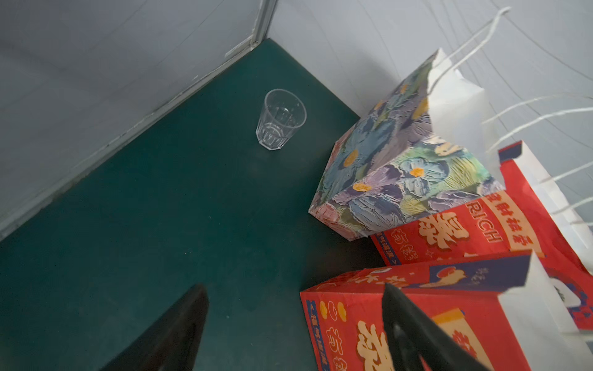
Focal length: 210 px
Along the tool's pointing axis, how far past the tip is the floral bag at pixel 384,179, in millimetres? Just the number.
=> 186
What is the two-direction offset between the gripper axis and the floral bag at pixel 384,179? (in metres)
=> right by 0.123, then down by 0.038
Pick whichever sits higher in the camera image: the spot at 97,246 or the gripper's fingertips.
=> the spot at 97,246
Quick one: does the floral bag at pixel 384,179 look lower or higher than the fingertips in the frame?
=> higher
